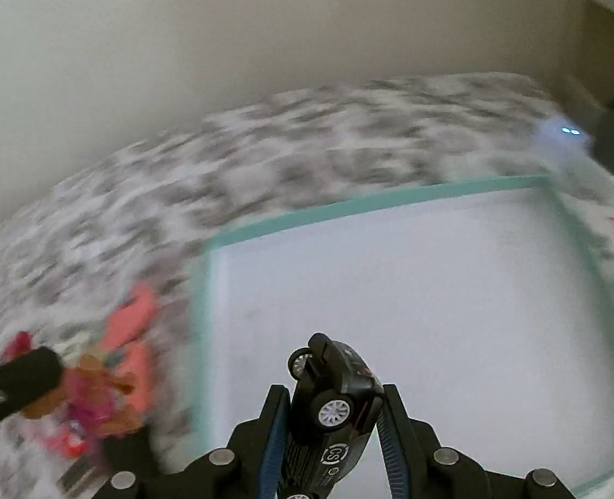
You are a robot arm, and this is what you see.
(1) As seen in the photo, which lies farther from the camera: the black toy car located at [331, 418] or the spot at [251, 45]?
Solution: spot at [251, 45]
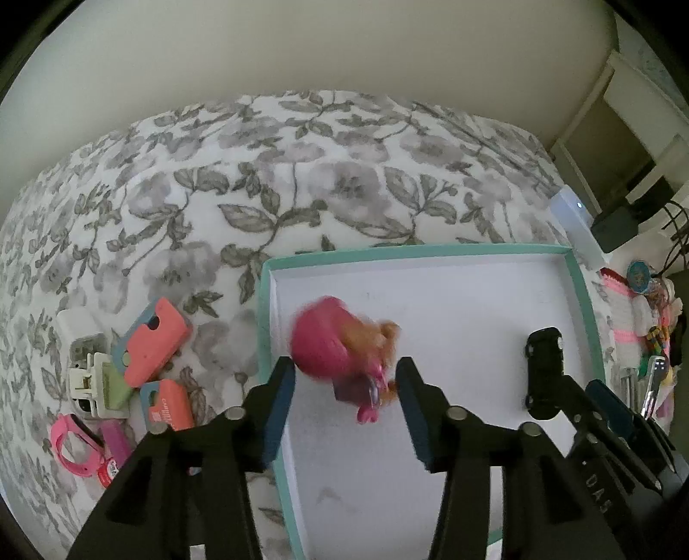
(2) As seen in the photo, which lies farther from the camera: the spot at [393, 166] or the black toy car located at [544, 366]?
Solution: spot at [393, 166]
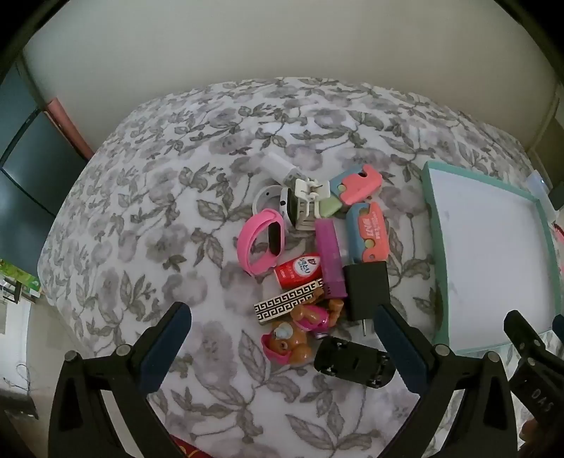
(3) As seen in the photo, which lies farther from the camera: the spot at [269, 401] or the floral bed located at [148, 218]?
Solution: floral bed located at [148, 218]
